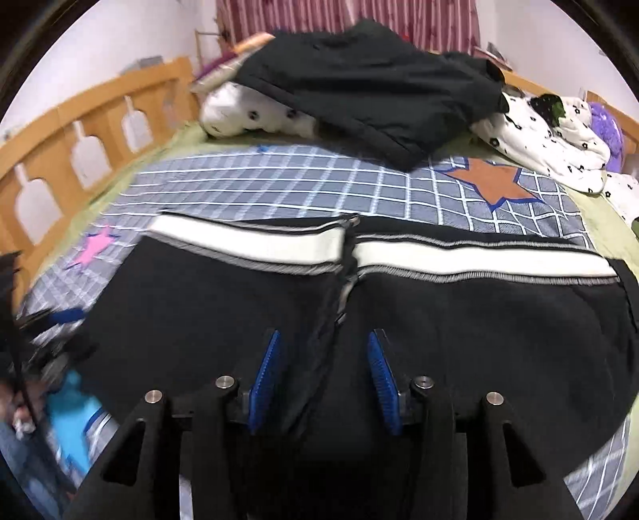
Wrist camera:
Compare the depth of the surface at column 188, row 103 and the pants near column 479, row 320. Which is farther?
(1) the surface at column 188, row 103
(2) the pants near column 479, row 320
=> 1
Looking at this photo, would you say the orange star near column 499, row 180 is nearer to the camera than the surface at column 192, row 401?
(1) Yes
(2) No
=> 2
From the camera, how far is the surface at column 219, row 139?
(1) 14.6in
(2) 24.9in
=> 2
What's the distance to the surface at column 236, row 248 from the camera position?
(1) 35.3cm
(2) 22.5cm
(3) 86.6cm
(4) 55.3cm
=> 2
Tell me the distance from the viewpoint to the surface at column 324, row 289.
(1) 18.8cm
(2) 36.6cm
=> 1
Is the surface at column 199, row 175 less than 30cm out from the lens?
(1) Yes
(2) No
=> 2
